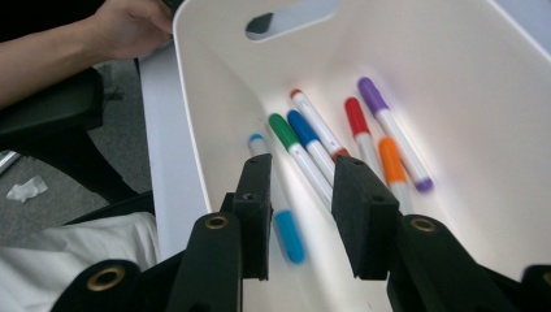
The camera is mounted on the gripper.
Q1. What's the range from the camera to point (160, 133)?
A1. 13.2 inches.

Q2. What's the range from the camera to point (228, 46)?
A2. 9.6 inches.

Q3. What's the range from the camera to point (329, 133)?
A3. 11.0 inches.

